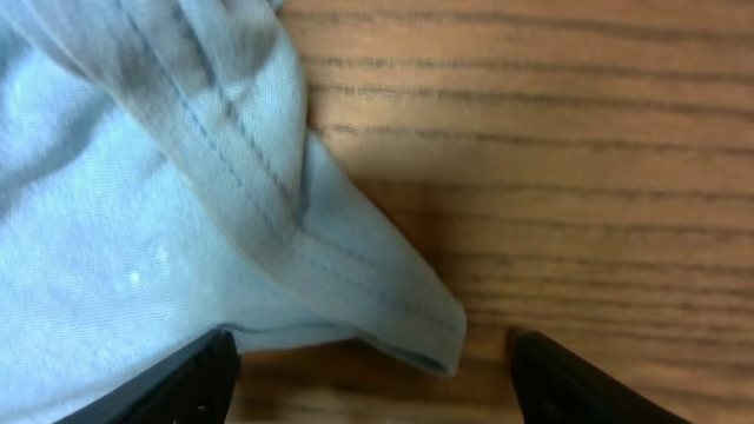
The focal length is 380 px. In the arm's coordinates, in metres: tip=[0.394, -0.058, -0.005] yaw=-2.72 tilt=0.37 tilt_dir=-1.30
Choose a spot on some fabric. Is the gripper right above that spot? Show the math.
Fabric: pixel (190, 223)
Going straight down, the gripper lands at: (372, 346)
Gap right in the picture ≈ -0.045 m
Gap up in the picture ≈ 0.031 m
Picture right, in the arm's axes = (cos(yaw), sin(yaw)) = (cos(-2.72), sin(-2.72)) = (-0.912, -0.409)
Picture up, in the arm's axes = (-sin(yaw), cos(yaw)) = (0.409, -0.912)
Move = gap right × picture right + gap up × picture up = -0.045 × (-0.912, -0.409) + 0.031 × (0.409, -0.912) = (0.054, -0.010) m
New position = tip + move = (0.394, -0.058) + (0.054, -0.010) = (0.448, -0.068) m
Distance to move = √(0.054² + (-0.010)²) = 0.055 m
Lined up (within 0.02 m)? 0.055 ≥ 0.02, so no
